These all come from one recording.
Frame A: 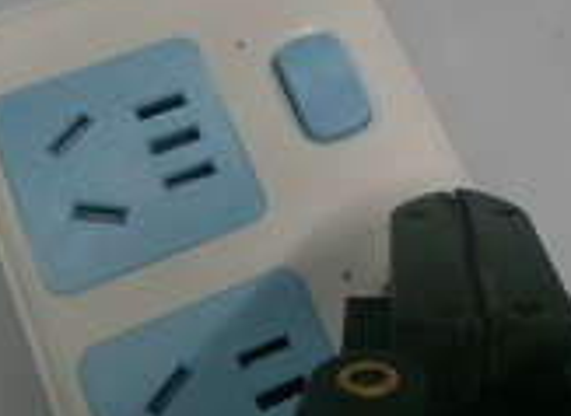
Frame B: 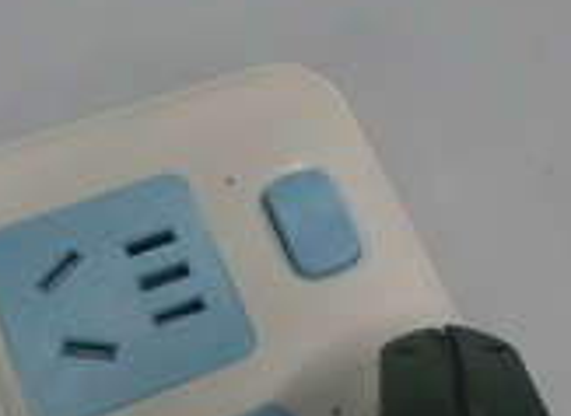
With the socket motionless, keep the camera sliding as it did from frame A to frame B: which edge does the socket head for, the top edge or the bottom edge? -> the bottom edge
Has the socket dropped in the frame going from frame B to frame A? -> no
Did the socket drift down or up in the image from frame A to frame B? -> down
